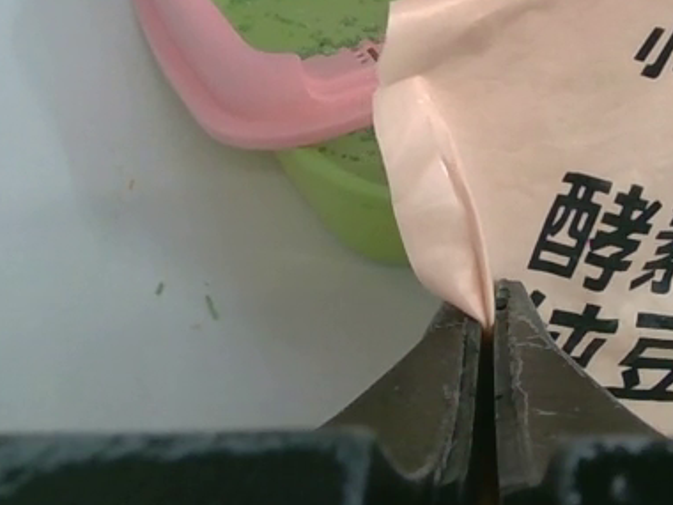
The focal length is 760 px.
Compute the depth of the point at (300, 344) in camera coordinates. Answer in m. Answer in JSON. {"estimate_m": 0.385}
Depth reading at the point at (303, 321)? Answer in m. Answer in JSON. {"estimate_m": 0.395}
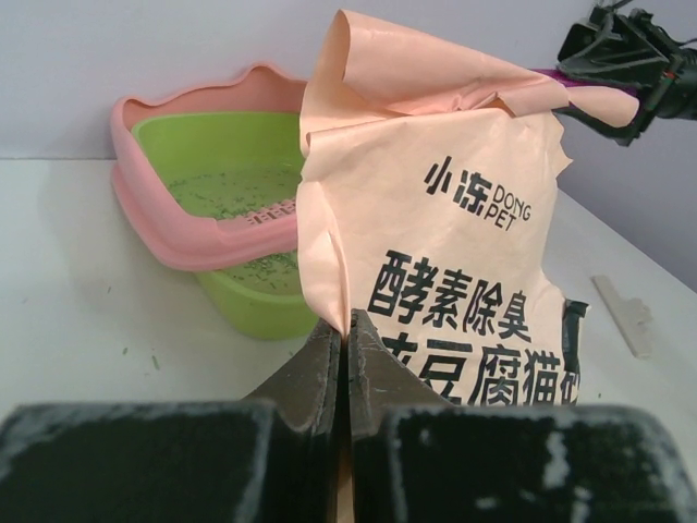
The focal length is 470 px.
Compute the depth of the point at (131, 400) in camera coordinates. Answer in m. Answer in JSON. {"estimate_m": 0.364}
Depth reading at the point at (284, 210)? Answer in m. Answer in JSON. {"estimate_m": 0.420}
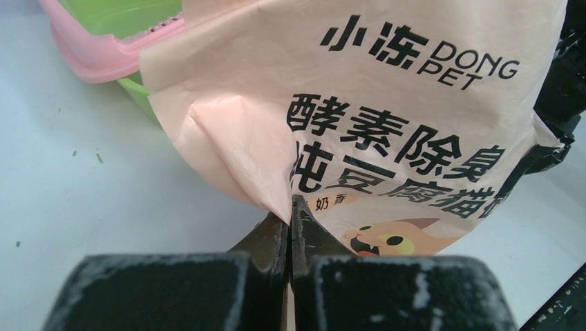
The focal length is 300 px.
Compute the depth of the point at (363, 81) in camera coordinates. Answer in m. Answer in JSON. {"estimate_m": 0.112}
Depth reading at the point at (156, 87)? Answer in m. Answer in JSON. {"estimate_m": 0.102}
